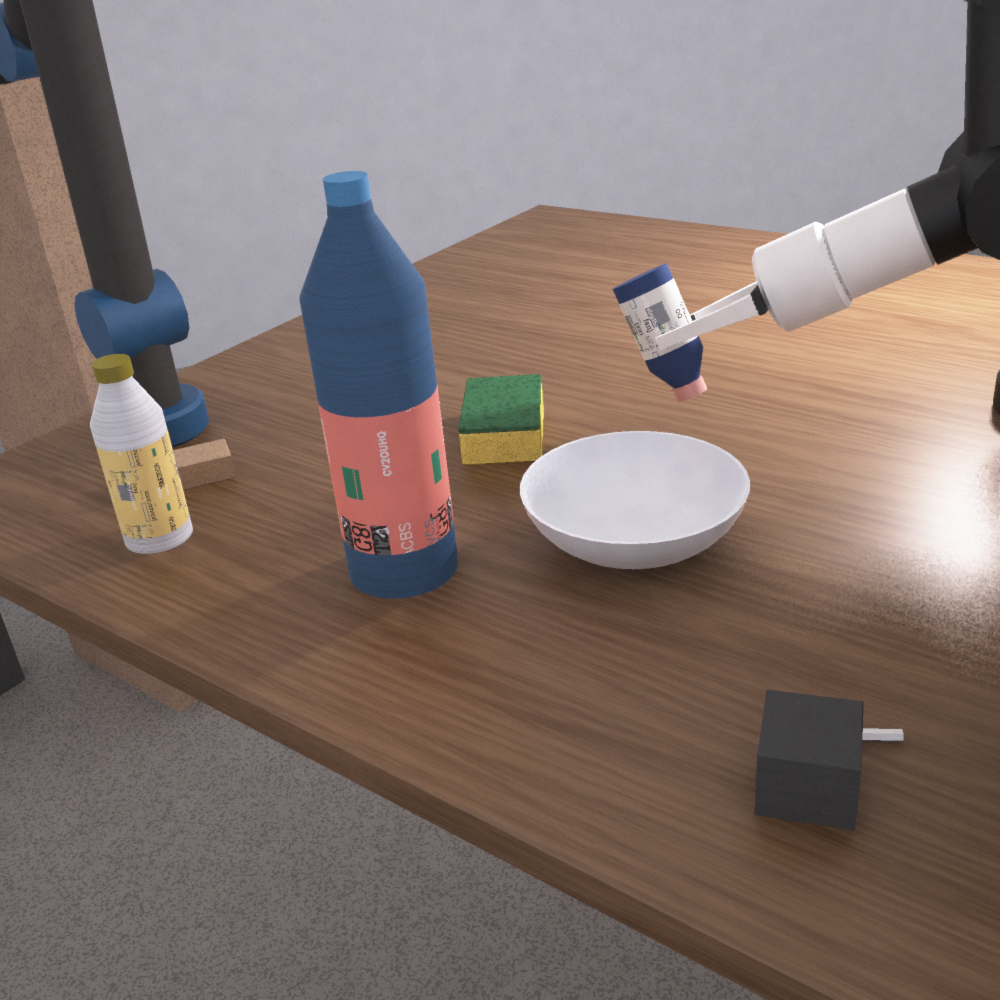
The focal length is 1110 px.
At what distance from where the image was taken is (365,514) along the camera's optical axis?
32.19 inches

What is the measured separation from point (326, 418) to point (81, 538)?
315mm

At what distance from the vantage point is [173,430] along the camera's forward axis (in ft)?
3.62

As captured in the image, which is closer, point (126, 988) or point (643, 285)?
point (643, 285)

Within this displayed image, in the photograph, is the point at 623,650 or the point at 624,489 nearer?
the point at 623,650

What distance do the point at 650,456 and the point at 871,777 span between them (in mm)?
368

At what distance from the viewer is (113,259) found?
102.8 cm

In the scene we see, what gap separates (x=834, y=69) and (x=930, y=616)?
374.2cm

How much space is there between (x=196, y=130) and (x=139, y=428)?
2.88 m

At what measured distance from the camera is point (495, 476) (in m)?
1.01

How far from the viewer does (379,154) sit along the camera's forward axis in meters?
3.67

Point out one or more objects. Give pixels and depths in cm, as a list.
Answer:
- bottle [137, 460]: 89.8 cm
- box [204, 464]: 103.0 cm

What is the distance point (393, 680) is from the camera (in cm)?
76.6

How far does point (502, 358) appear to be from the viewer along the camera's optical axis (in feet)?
4.08

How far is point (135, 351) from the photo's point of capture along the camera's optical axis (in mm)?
1071

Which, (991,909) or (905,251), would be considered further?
(905,251)

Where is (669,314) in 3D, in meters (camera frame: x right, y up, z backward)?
(0.154, 0.168, -1.003)

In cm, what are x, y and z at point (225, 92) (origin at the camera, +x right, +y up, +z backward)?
(-85.2, 126.5, -343.6)
